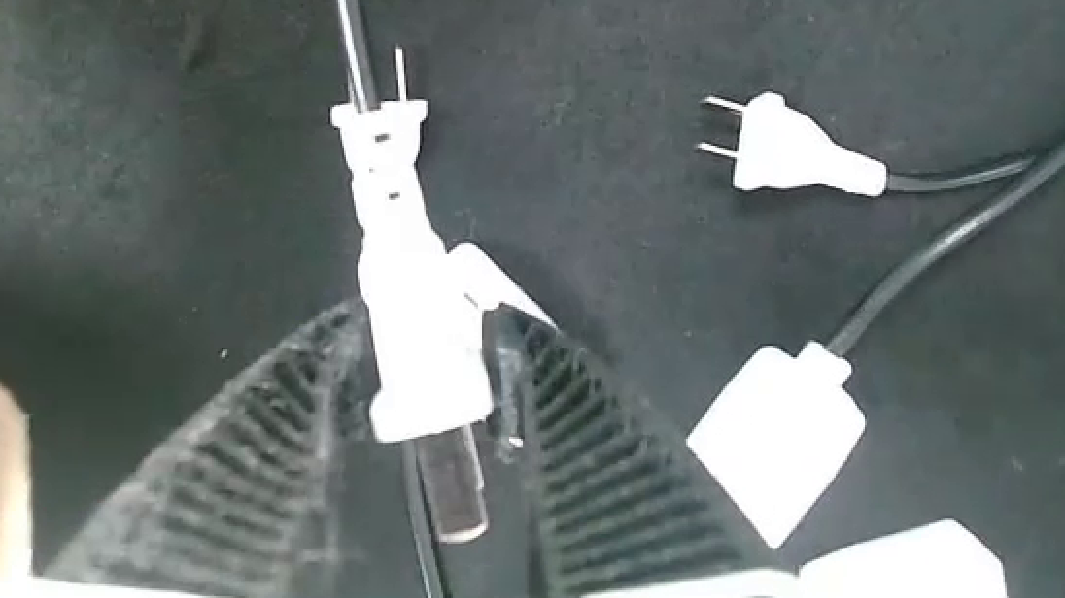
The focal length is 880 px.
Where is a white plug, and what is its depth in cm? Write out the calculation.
Position in the image: (786, 154)
Endpoints: (791, 189), (795, 112)
Span in the image = sqrt((795 - 791)**2 + (189 - 112)**2) = 77 px
Real span ~ 2.1 cm
Depth = focal length * real span / span in the image = 880 * 2.1 / 77 = 24.0 cm
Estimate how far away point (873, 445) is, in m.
0.247
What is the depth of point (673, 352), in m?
0.243
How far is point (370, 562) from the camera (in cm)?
25.5
